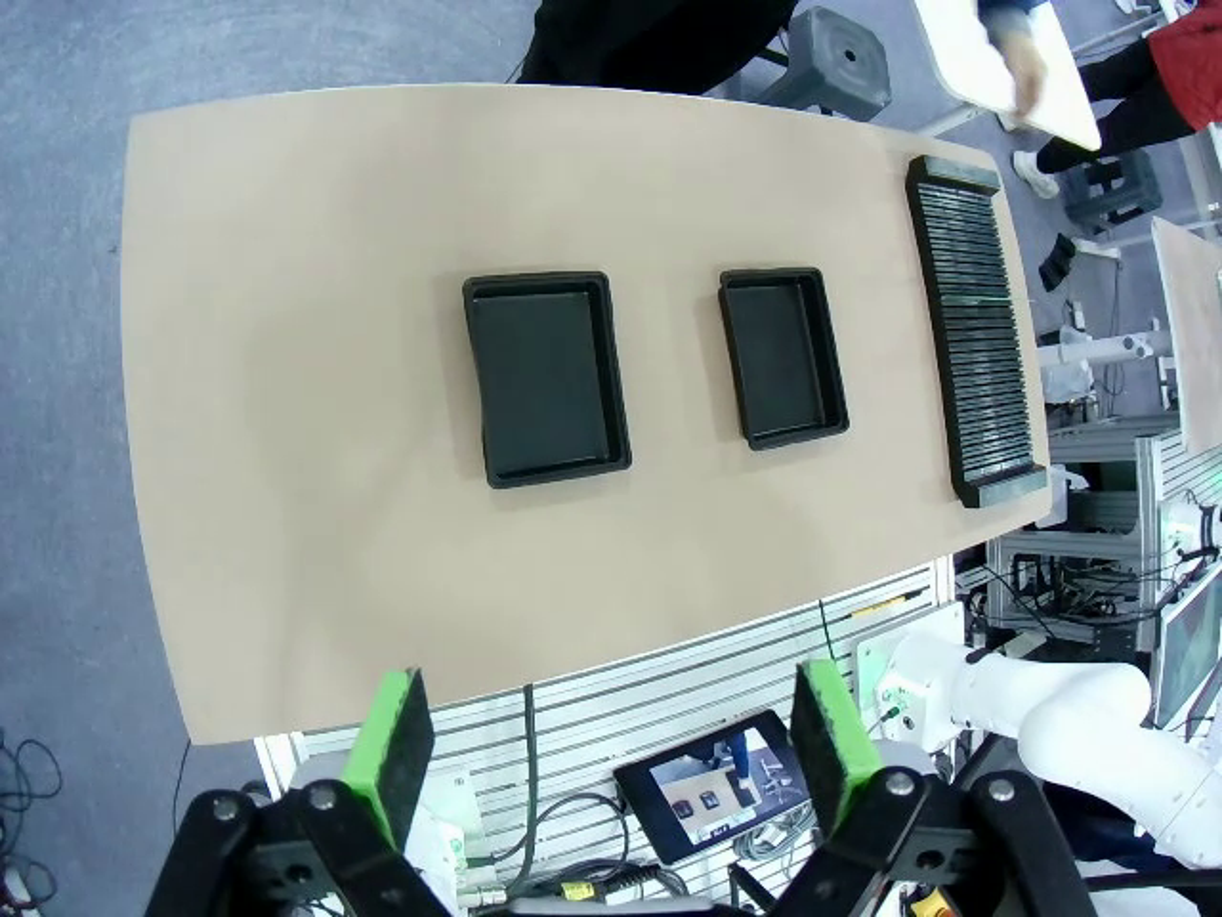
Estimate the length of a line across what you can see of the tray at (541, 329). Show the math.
Real size ~ 12.9 cm
Edges: (480, 384), (616, 366)
Size in the image = sqrt((616 - 480)**2 + (384 - 366)**2) = 137 px
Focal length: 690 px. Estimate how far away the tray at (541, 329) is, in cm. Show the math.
Distance from the camera = focal length * real size / size in the image = 690 * 12.9 / 137 = 65.0 cm
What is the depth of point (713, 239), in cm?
71.6
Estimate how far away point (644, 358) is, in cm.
68.4
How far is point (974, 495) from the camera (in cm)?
83.1
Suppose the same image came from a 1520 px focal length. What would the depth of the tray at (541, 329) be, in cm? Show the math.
Distance from the camera = focal length * real size / size in the image = 1520 * 12.9 / 137 = 143.1 cm
